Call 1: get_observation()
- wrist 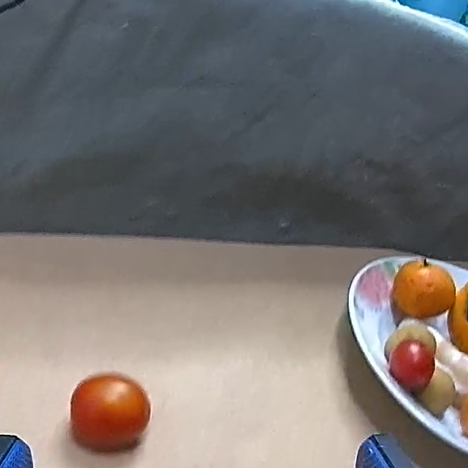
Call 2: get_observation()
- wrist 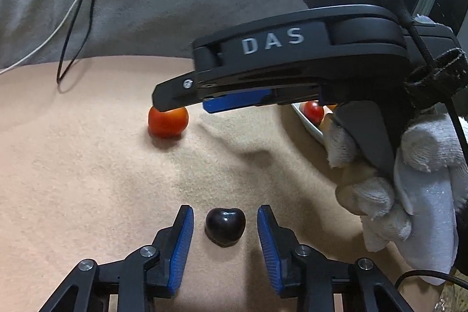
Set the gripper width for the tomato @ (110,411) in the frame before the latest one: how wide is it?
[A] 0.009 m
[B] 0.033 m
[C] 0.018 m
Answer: B
